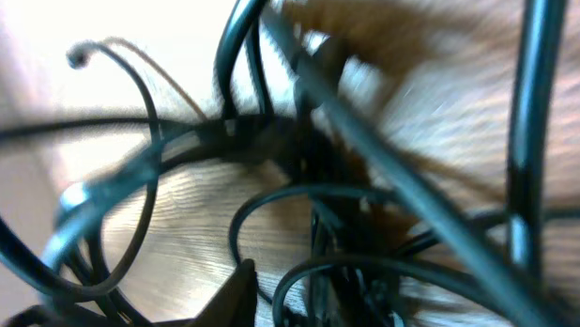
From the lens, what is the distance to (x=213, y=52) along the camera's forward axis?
0.366ft

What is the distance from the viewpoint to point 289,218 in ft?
0.376

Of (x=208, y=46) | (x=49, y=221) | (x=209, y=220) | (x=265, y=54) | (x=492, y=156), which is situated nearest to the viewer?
(x=492, y=156)

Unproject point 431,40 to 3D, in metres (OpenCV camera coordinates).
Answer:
(0.029, -0.025, 0.063)

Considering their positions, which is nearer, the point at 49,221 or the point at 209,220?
the point at 209,220

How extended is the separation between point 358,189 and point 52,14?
0.266 m

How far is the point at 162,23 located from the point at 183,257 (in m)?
0.154

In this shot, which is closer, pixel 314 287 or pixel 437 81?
pixel 437 81

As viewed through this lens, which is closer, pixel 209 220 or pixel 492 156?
pixel 492 156

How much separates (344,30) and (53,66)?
0.305m

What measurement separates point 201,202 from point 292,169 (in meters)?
0.085

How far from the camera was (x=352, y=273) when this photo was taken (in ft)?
0.310

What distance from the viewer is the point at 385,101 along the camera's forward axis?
0.243 feet

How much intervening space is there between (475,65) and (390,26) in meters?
0.019

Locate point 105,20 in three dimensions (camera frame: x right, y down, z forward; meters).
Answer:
(-0.100, -0.078, 0.163)

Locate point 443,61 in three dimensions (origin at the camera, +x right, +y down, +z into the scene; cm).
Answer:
(3.2, -2.1, 6.3)

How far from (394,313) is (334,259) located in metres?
0.024

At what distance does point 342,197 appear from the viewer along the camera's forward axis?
0.088 meters

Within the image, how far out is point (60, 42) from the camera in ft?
0.760

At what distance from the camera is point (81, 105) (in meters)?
0.255

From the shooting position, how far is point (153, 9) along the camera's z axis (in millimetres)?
129

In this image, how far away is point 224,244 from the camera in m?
0.161

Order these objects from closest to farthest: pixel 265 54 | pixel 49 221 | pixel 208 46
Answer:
pixel 265 54 < pixel 208 46 < pixel 49 221
